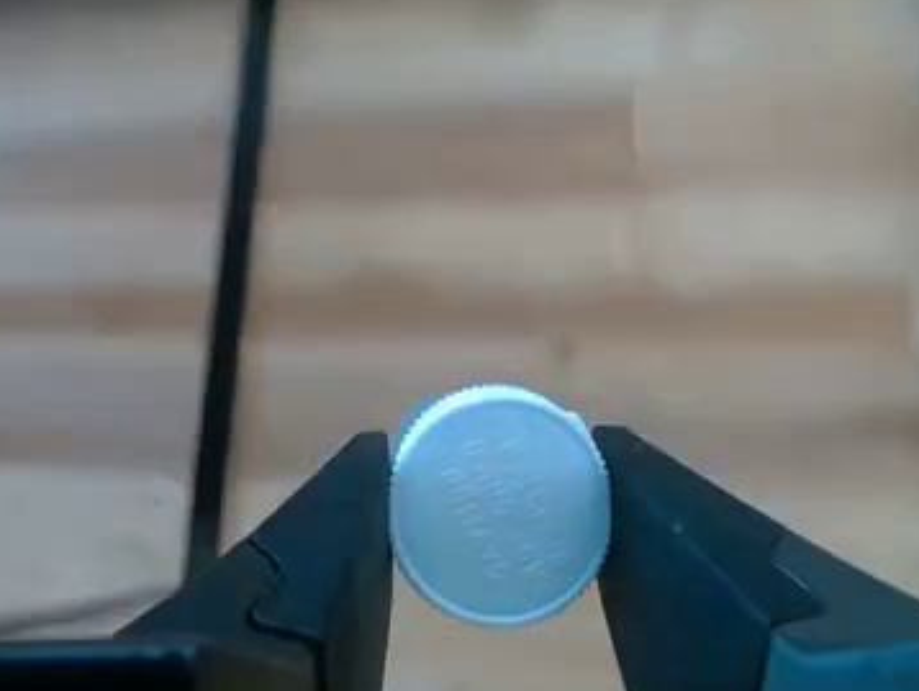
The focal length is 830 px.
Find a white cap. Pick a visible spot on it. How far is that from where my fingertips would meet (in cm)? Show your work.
Where the fingertips would meet: pixel (497, 462), depth ~ 10.9 cm
White cap: pixel (499, 489), depth ~ 9.5 cm
Forward = object depth - fingertip depth = 9.5 - 10.9 = -1.4 cm
Right of the fingertips ~ -0.1 cm
Down from the fingertips ~ 0.1 cm
Total distance = sqrt(forward**2 + right**2 + down**2) = sqrt((-1.4)**2 + (-0.1)**2 + 0.1**2) = 1.4 cm
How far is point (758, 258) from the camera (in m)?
0.24
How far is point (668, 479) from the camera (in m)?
0.09
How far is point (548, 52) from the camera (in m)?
0.27
